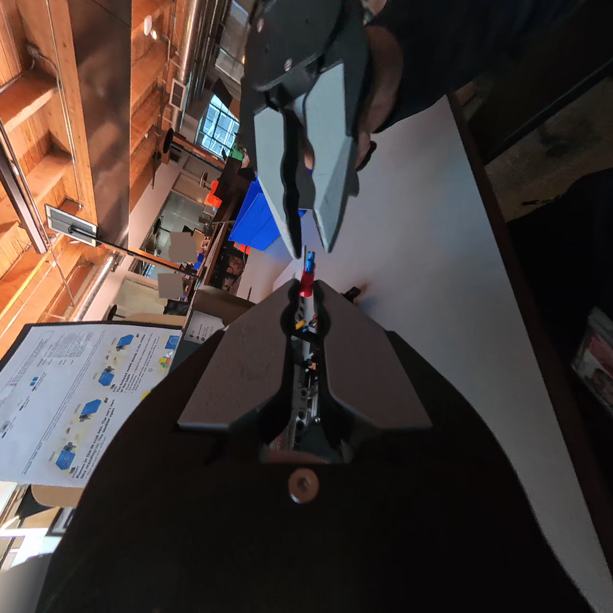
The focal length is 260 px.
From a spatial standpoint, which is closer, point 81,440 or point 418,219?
point 418,219

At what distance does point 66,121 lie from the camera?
12.602 feet

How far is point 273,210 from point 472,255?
0.14 m

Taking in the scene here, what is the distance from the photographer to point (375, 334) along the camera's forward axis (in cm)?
9.3

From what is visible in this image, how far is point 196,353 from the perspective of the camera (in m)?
0.09

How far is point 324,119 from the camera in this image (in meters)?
0.15

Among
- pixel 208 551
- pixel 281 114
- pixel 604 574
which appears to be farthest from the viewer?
pixel 281 114

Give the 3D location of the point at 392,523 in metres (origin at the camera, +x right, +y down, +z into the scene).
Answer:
(0.015, 0.038, 0.045)

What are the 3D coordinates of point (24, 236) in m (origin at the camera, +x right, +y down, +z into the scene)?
(-4.705, -1.170, 4.295)

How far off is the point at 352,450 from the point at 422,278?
176 mm

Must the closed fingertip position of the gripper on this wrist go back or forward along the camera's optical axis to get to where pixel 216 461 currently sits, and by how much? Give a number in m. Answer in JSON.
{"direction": "back", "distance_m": 0.093}

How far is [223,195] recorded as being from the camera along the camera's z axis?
183.20 inches

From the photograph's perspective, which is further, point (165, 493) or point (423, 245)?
point (423, 245)

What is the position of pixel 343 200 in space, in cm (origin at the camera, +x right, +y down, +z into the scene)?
(2.2, -6.4, 15.5)

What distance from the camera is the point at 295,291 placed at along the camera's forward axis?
0.12 metres

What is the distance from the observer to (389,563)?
41mm

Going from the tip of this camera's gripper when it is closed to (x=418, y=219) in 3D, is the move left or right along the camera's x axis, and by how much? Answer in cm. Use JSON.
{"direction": "right", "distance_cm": 10.6}

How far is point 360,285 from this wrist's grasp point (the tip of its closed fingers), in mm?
146

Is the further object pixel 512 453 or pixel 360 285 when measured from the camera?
pixel 360 285

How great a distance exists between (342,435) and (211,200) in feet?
18.45

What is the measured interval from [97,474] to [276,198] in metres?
0.16

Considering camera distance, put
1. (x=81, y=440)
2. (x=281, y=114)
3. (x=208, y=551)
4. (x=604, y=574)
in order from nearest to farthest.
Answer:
(x=208, y=551) < (x=604, y=574) < (x=281, y=114) < (x=81, y=440)

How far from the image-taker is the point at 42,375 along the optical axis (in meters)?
0.50

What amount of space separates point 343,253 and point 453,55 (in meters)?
0.20

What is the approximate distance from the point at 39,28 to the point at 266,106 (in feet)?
16.83

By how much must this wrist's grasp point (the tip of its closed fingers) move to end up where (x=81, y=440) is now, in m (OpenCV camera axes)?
(-0.375, 0.239, 0.277)

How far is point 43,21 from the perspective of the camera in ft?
9.50
